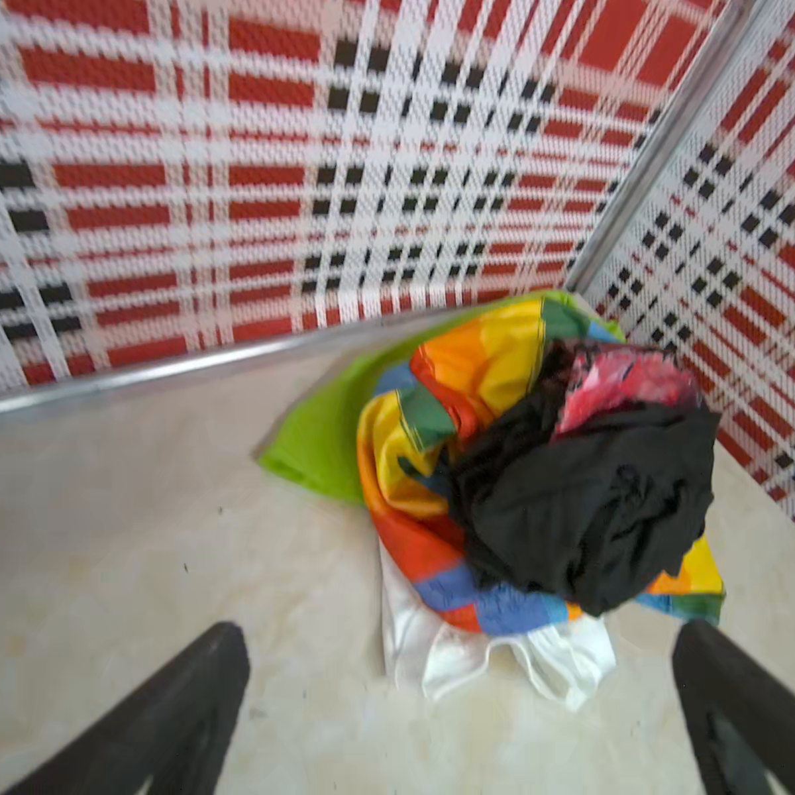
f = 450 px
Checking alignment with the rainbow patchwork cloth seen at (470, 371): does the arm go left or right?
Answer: Right
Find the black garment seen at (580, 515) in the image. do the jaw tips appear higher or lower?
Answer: Lower
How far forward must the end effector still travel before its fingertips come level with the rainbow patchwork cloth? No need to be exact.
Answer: Around 32 centimeters
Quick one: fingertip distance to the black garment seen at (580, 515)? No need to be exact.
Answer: Around 20 centimeters
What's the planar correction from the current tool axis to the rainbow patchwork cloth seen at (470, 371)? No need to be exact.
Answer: Right 2 centimeters and down 8 centimeters
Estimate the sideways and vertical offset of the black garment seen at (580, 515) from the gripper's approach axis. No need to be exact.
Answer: Right 8 centimeters and down 10 centimeters
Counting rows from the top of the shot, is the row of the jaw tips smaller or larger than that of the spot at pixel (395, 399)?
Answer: Larger
